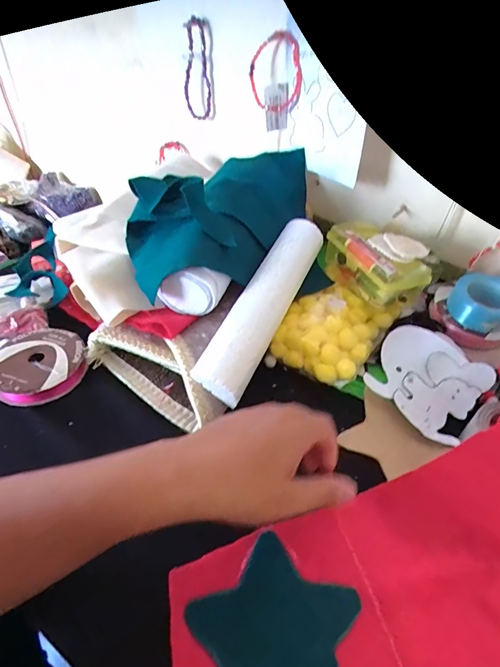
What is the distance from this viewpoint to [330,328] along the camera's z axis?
435 millimetres

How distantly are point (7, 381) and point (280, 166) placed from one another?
421 millimetres

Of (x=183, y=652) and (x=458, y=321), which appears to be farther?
(x=458, y=321)

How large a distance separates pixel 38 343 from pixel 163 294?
0.503 ft

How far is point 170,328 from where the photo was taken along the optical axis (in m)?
0.42

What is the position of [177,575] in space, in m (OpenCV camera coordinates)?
(-0.054, 0.181, 0.291)

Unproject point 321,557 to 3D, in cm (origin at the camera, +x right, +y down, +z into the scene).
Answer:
(5.5, 17.3, 30.0)

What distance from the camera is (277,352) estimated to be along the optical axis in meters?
0.43

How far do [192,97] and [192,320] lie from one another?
1.264 ft

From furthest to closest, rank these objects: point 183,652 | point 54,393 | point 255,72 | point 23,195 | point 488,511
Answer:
1. point 23,195
2. point 255,72
3. point 54,393
4. point 488,511
5. point 183,652

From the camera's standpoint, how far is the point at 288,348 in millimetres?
430

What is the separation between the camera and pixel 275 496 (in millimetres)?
257

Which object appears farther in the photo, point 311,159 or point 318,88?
point 311,159

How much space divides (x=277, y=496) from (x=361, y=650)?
0.386 feet

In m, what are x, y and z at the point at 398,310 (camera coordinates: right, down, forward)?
(0.181, -0.028, 0.476)

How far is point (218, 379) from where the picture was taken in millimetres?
355

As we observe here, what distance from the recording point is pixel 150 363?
16.94 inches

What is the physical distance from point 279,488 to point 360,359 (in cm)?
21.2

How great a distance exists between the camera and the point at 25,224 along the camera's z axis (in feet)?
2.91

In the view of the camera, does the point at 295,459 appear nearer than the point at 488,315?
Yes

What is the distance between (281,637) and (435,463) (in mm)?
176

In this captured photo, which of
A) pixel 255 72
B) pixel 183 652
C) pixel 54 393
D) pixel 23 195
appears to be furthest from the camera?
pixel 23 195

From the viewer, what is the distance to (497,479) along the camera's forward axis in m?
0.31
